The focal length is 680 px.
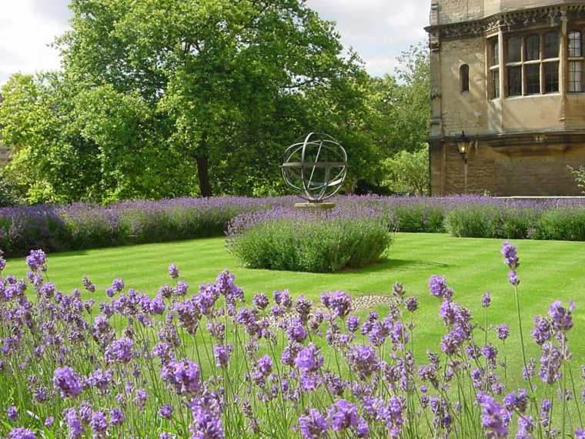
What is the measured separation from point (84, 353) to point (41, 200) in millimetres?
27731

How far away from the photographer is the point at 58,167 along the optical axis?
28.8m

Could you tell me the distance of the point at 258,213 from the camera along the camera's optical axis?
16.5 metres

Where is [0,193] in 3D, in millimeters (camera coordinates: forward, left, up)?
(24141, 10422, 920)

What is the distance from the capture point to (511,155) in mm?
25359

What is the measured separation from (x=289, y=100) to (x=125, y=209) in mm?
11791

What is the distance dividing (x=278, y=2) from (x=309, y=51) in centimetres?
273

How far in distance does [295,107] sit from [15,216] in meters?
14.9

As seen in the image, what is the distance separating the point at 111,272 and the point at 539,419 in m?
10.9

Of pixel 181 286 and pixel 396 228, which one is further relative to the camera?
pixel 396 228

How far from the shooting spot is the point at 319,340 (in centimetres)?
710

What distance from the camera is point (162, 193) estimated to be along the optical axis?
29.2 metres

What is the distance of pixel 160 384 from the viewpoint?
5121 mm

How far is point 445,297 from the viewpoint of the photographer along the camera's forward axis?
355cm

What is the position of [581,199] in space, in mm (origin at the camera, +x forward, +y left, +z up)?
(19875, -8490, 577)

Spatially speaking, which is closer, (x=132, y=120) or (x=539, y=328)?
(x=539, y=328)

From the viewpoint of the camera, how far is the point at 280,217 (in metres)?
14.1

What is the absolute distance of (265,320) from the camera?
4160 mm

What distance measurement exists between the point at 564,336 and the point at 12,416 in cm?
249

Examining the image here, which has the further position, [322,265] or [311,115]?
[311,115]

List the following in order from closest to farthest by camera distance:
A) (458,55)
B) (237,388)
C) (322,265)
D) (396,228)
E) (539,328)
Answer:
(539,328)
(237,388)
(322,265)
(396,228)
(458,55)

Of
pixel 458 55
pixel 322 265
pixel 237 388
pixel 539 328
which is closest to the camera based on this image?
pixel 539 328

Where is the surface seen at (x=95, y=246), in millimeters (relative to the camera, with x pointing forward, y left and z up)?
(18516, 5403, -748)
